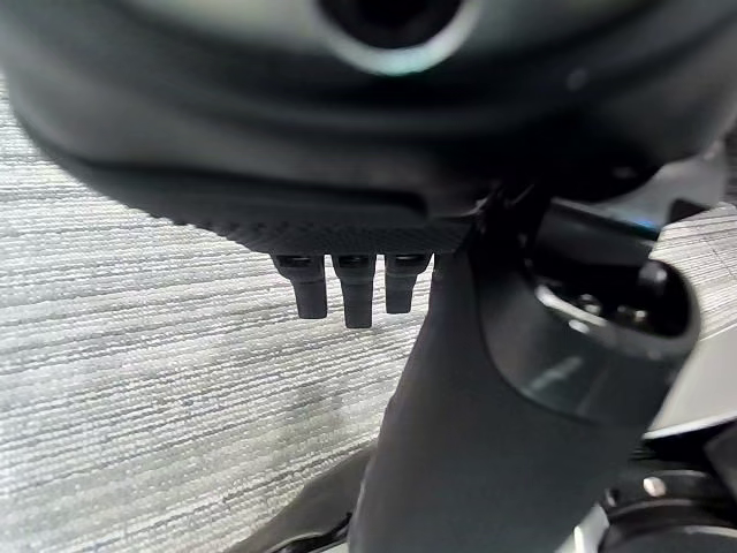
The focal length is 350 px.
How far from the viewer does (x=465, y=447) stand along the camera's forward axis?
70 millimetres

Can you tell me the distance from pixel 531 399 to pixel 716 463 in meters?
0.143

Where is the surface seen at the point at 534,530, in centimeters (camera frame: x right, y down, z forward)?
(3.1, 4.9, 7.2)

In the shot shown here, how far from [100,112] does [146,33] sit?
0.015m

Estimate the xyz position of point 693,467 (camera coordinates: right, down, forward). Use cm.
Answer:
(13.6, 7.7, 15.1)

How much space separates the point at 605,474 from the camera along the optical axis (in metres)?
0.063

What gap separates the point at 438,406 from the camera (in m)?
0.074

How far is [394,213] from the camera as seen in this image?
66 mm

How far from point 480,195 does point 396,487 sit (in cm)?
7.3

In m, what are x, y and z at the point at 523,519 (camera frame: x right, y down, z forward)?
(0.028, 0.046, 0.070)

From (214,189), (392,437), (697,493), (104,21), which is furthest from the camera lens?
(697,493)

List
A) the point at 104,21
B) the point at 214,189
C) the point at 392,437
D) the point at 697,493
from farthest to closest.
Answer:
the point at 697,493, the point at 392,437, the point at 214,189, the point at 104,21

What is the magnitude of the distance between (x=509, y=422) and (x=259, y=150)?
6.1 centimetres

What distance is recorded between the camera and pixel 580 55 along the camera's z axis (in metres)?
0.043

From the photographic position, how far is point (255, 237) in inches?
3.09

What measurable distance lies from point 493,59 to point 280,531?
0.209 metres

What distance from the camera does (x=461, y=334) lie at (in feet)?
0.221

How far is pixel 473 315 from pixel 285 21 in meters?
0.051

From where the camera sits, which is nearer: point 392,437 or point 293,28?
point 293,28

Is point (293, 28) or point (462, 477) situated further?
point (462, 477)

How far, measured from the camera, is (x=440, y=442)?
0.074 meters

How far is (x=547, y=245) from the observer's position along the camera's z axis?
5.9cm

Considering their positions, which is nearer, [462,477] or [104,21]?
[104,21]
